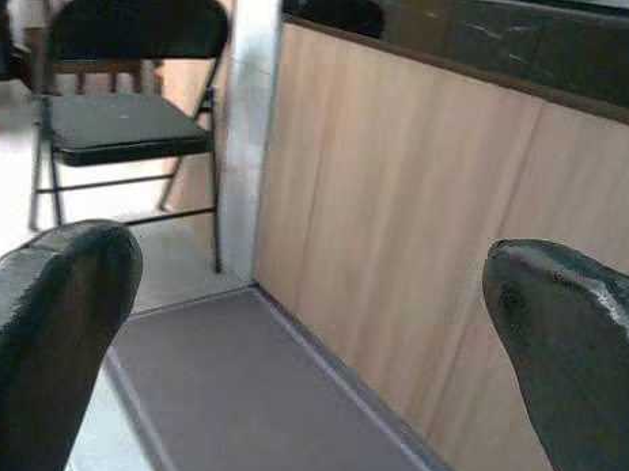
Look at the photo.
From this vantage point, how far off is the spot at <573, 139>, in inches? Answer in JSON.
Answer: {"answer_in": 30.0}
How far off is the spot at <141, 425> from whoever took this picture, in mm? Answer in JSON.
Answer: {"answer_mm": 1003}
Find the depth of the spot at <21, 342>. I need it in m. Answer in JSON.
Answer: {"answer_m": 0.061}
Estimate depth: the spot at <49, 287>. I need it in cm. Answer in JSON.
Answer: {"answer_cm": 6.9}
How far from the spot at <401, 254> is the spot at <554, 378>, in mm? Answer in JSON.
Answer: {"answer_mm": 971}
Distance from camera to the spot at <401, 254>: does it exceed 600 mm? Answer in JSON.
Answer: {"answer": true}
